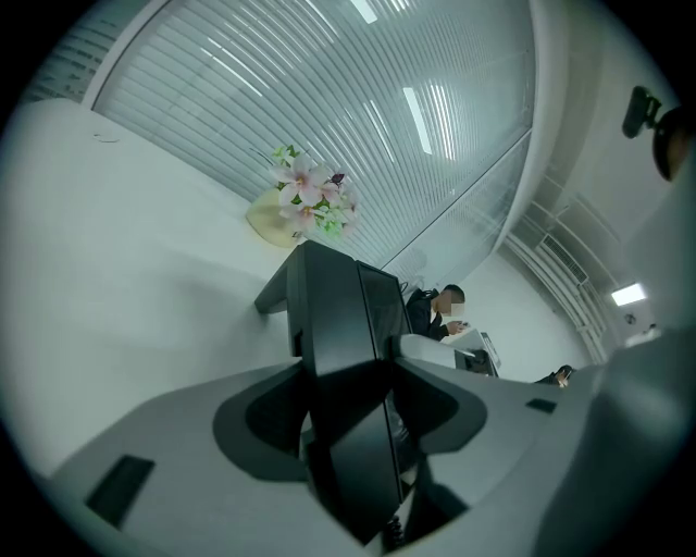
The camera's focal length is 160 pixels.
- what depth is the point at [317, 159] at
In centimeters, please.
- 34.6 centimeters or so.
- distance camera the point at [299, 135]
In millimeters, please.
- It's 286 millimeters away.
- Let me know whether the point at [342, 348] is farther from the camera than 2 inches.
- yes
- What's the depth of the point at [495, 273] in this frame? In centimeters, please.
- 210.7 centimeters from the camera.
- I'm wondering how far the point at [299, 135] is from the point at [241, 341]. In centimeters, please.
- Roughly 40.9 centimeters in a straight line.
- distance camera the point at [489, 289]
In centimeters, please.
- Estimated at 209.3 centimeters.
